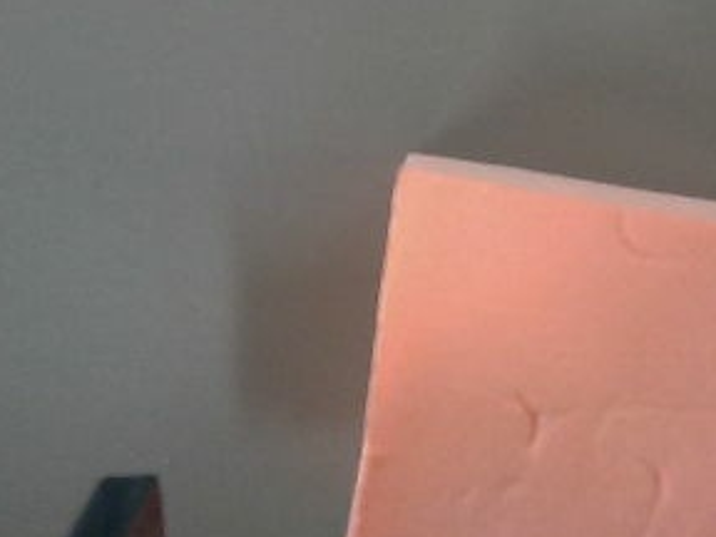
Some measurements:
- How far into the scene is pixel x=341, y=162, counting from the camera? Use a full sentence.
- The scene depth at pixel x=341, y=162 is 7.5 inches.
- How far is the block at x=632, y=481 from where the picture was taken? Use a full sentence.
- Along the camera's viewing axis, the block at x=632, y=481 is 5.1 inches out.
